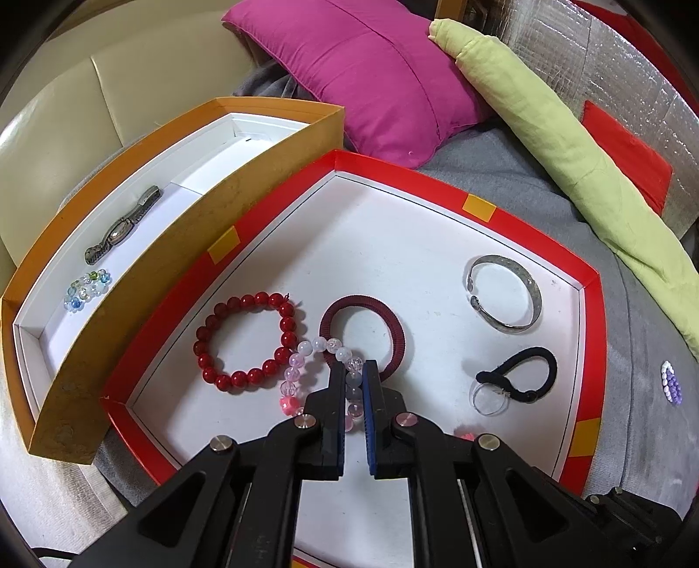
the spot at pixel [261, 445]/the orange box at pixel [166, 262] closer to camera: the spot at pixel [261, 445]
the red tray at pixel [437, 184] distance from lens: 19.4 cm
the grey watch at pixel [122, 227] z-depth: 18.0 cm
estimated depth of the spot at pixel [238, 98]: 23.7 cm
